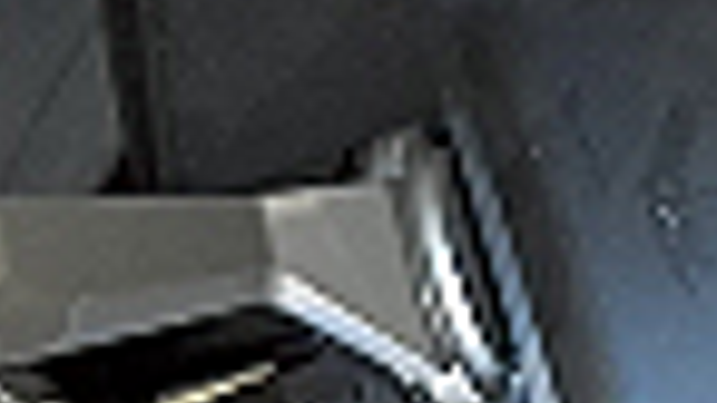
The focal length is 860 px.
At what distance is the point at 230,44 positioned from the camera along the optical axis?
506 mm

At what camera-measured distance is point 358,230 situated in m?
0.293

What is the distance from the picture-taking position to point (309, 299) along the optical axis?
0.864 ft

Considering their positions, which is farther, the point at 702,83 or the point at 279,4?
the point at 279,4

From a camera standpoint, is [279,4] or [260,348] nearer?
[260,348]

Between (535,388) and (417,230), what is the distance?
0.093 metres

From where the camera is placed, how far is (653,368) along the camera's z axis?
372 millimetres

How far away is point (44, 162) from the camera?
510mm

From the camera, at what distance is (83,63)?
507mm

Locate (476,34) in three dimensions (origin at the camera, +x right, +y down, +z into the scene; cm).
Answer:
(5.7, -8.0, 42.0)

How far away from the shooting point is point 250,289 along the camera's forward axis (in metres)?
0.244

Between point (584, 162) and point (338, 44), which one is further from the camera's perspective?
point (338, 44)

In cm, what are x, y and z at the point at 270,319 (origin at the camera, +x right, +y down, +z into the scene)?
(-2.8, 3.8, 27.5)

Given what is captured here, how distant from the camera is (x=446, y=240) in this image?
13.10 inches

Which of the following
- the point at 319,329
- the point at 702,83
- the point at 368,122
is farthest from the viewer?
the point at 368,122

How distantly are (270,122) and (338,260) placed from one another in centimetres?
21.8

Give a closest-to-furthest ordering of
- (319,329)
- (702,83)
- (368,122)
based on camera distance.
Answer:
1. (319,329)
2. (702,83)
3. (368,122)

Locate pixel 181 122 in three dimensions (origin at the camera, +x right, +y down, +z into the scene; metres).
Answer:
(-0.104, -0.046, 0.508)

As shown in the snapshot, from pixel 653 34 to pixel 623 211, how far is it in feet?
0.264

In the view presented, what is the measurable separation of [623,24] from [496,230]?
0.374 ft

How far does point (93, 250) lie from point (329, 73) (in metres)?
0.309

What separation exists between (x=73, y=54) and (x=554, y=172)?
11.50 inches

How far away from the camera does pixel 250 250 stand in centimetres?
24.1
